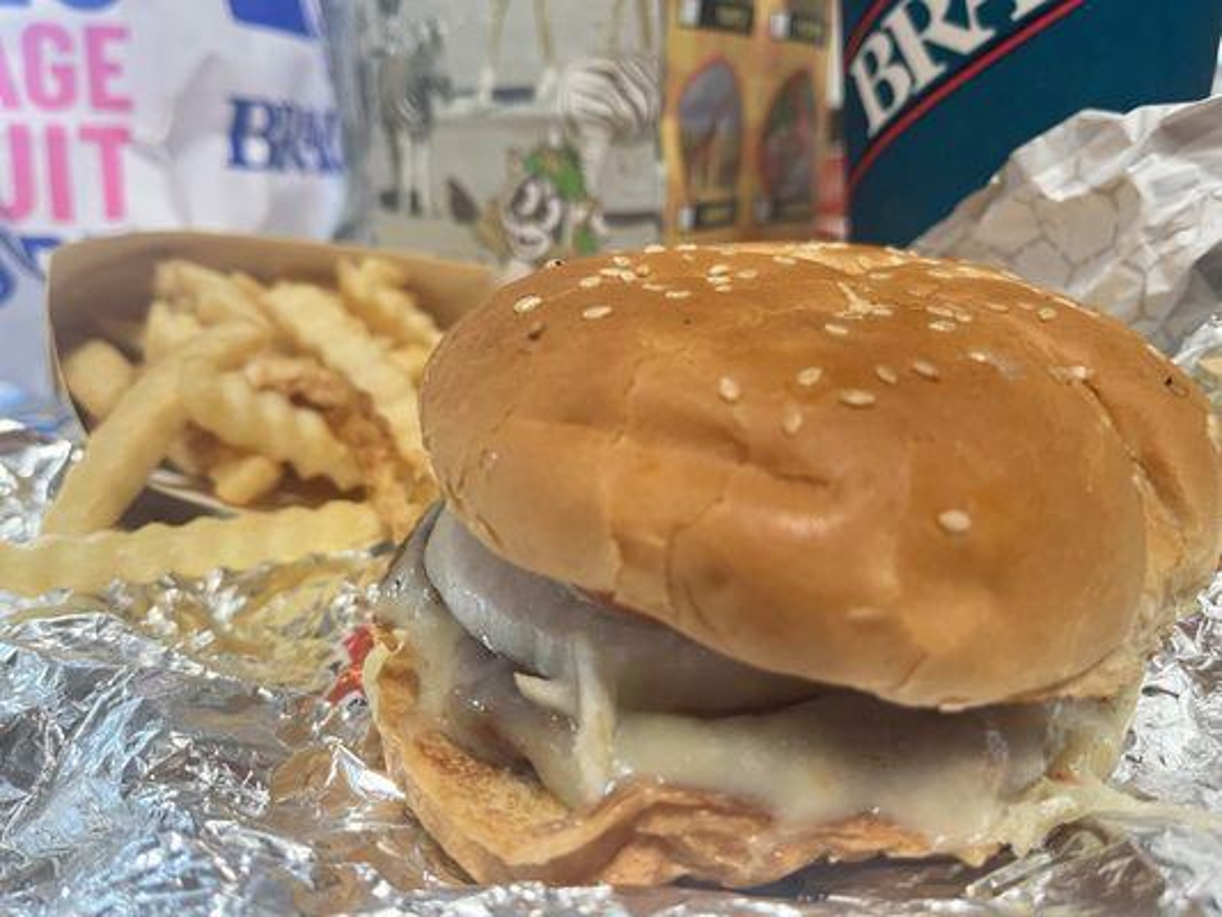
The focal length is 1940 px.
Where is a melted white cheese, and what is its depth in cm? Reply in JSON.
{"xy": [785, 750], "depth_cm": 26.5}
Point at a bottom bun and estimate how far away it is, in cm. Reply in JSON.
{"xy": [608, 831], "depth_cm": 26.2}
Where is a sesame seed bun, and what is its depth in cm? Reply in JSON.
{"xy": [835, 466], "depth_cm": 25.4}
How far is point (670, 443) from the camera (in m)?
0.259
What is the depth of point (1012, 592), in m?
0.254
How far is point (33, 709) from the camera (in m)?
0.325
